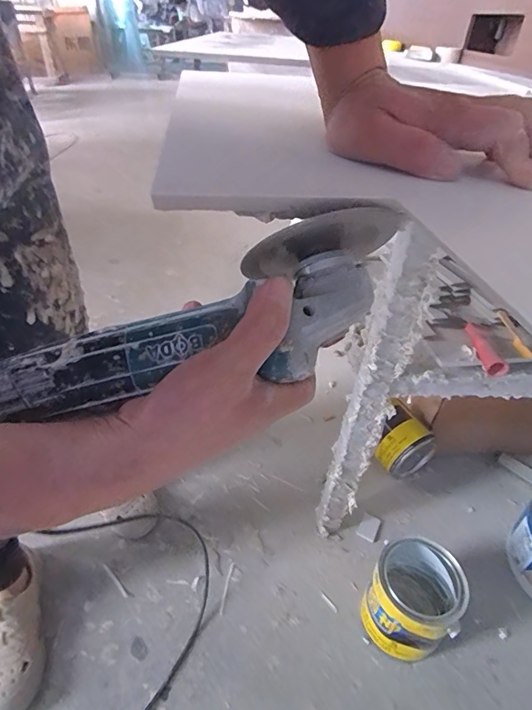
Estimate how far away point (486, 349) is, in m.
0.615
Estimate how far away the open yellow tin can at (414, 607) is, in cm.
73.5
